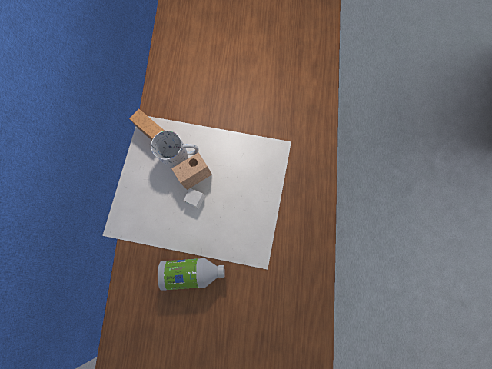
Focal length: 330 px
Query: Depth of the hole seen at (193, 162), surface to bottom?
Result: 2.2 centimeters
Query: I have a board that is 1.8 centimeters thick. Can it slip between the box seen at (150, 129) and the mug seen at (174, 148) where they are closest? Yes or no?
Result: No
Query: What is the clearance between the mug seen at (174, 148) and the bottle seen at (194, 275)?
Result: 24.5 centimeters
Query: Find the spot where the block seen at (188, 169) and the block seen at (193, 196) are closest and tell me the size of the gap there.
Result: 1.0 centimeters
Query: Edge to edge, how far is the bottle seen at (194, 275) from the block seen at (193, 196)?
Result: 13.1 centimeters
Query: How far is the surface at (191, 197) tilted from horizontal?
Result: 0 degrees
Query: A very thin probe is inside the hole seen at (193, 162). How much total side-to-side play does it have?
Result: 2.3 centimeters
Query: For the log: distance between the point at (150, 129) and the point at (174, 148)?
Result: 8.8 centimeters
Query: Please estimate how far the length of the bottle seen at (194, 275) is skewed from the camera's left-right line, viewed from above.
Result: 3 degrees
